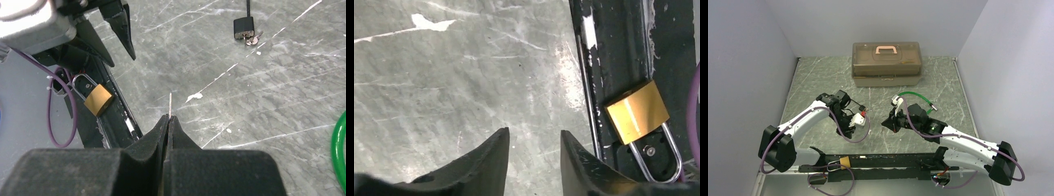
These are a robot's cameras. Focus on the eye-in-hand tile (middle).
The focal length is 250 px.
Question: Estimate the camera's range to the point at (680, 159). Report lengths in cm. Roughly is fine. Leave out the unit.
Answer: 26

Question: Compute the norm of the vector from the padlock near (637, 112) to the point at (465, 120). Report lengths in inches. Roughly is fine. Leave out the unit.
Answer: 7

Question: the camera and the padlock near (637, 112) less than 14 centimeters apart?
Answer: no

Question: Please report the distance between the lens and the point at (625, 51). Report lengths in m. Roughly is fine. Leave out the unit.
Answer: 0.24

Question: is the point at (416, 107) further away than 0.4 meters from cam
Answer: no

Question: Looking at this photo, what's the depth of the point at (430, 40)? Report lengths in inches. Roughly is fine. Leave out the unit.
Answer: 8

